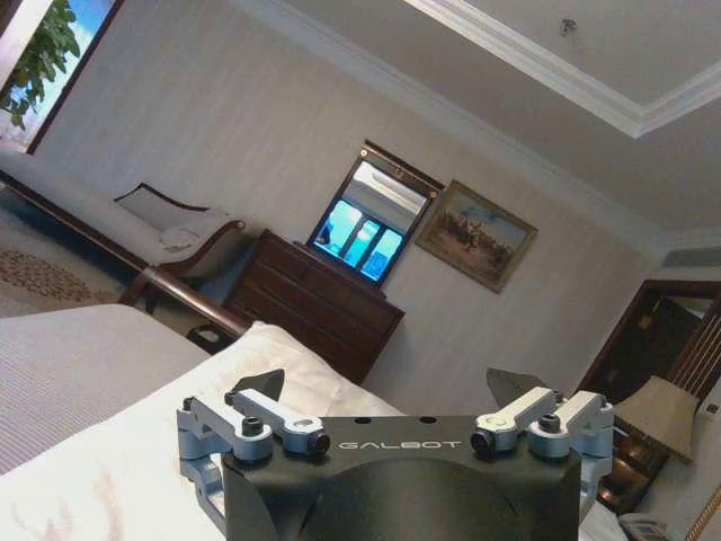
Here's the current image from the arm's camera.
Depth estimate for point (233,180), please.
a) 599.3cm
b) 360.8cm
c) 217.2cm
b

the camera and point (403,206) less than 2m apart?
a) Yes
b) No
b

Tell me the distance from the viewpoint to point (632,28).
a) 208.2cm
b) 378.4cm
a

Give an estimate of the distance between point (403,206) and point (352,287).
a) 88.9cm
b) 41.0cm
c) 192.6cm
a

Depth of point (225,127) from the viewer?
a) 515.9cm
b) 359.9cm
b

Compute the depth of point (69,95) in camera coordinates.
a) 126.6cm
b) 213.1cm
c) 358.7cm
c

